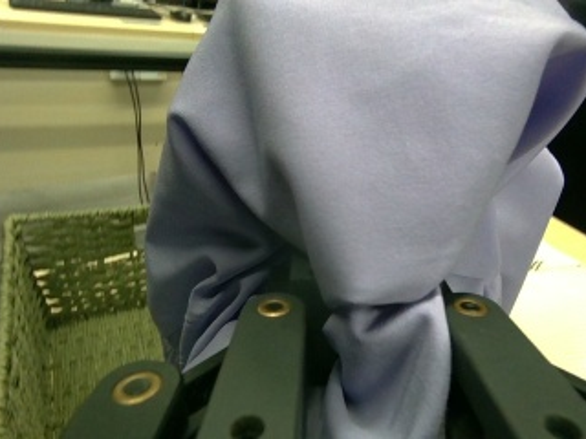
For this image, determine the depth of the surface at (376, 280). About 2.8 inches from the camera.
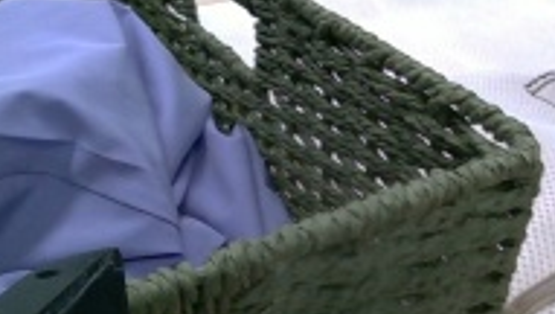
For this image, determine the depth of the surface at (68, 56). About 10.2 inches from the camera.
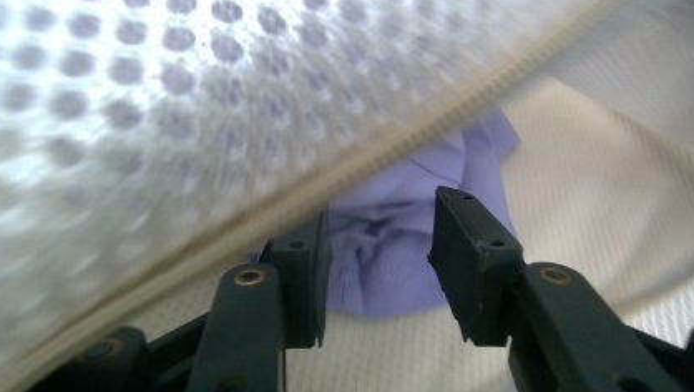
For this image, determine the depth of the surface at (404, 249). About 6.5 inches from the camera.
